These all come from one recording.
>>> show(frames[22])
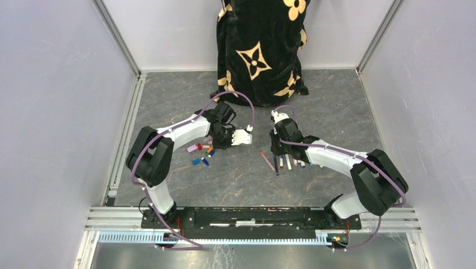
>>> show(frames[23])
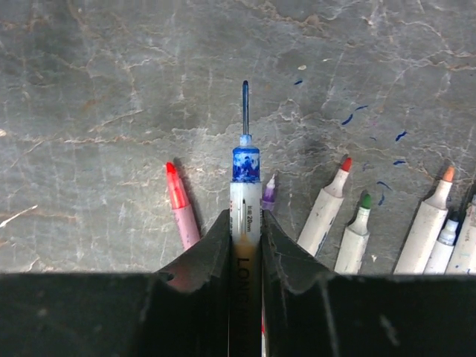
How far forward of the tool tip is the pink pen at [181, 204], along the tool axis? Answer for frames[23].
23 millimeters.
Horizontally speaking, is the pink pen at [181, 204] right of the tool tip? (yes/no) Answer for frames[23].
No.
